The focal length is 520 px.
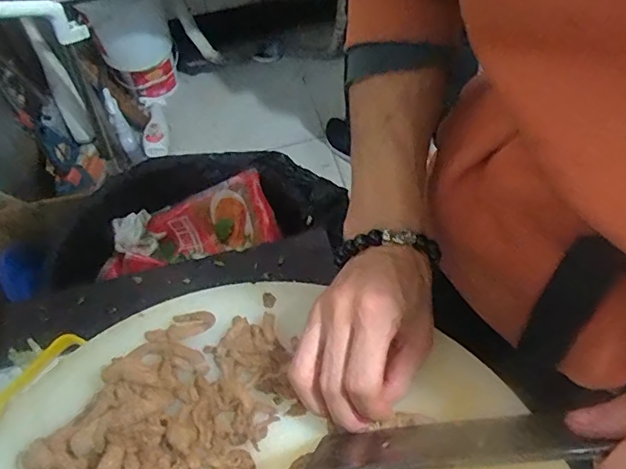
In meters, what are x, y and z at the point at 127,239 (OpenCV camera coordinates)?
(-0.320, 0.009, 0.898)

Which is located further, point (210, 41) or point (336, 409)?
point (210, 41)

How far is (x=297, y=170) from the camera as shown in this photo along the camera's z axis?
0.91m

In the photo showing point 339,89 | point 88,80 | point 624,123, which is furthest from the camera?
point 339,89

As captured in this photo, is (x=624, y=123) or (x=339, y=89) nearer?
(x=624, y=123)

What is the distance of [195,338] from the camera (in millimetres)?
383

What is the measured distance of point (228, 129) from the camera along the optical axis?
5.894 ft

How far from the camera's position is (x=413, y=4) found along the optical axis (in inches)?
14.23

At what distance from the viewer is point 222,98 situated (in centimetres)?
184.6

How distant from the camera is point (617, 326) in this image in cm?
32.3

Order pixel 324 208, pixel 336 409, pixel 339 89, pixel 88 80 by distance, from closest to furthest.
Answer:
1. pixel 336 409
2. pixel 324 208
3. pixel 88 80
4. pixel 339 89

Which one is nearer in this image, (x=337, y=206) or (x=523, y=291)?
(x=523, y=291)

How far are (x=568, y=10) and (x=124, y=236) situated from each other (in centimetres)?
81.2

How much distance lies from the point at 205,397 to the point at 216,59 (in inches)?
67.79

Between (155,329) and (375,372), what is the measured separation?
0.18 metres

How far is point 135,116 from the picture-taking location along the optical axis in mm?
1726

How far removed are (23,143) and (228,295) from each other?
1441mm

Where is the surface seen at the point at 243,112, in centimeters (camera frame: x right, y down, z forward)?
(-24.1, -42.4, 181.7)

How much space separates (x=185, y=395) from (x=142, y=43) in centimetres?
156.6

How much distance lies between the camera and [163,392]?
361 mm

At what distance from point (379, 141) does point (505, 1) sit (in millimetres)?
157

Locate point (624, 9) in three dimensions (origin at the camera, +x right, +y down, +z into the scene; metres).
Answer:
(0.120, -0.086, 0.200)

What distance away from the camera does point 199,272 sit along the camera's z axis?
75.9cm
